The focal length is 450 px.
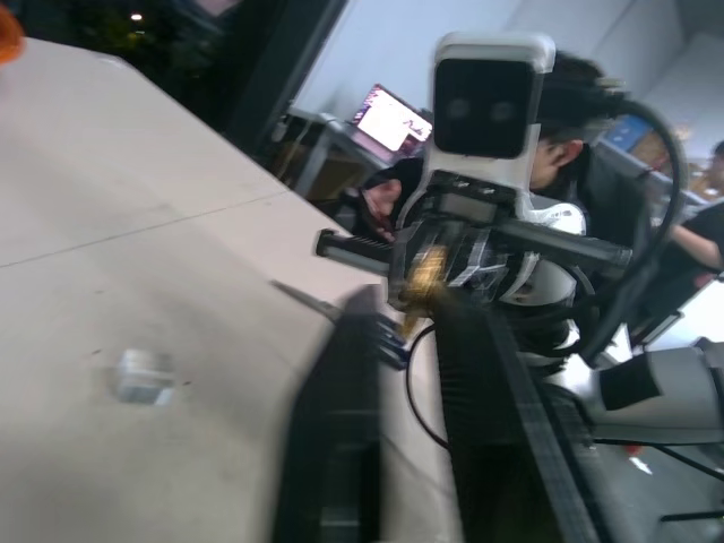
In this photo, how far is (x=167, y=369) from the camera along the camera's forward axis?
11.89 inches

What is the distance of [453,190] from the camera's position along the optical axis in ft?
0.575

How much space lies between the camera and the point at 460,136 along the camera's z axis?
0.593ft

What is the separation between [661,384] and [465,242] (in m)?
0.242

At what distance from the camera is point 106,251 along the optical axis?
36.3 cm

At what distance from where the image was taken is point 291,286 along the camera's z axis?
48.2 centimetres

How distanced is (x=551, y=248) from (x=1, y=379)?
0.287 meters

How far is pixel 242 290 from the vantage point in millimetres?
429

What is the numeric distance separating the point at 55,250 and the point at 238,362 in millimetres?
160

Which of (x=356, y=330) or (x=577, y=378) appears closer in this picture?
(x=356, y=330)

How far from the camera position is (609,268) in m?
0.179

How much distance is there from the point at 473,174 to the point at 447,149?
1.5 centimetres

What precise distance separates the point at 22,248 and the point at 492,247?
1.072 feet

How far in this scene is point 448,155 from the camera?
0.627 feet

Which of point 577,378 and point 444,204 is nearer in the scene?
point 444,204

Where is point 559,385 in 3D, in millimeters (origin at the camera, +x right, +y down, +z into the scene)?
(147, 85, 332)

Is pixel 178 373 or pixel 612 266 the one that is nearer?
pixel 612 266

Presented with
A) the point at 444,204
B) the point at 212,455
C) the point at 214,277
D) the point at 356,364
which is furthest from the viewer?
the point at 214,277

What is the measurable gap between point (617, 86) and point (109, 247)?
1.218ft

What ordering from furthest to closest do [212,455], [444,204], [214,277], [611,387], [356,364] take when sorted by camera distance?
[214,277] → [611,387] → [212,455] → [444,204] → [356,364]

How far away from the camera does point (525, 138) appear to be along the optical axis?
0.171 meters

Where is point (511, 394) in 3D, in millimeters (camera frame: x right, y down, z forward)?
(22, 18, 65)

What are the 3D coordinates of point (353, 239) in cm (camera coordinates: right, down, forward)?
(-0.4, -1.5, 20.8)
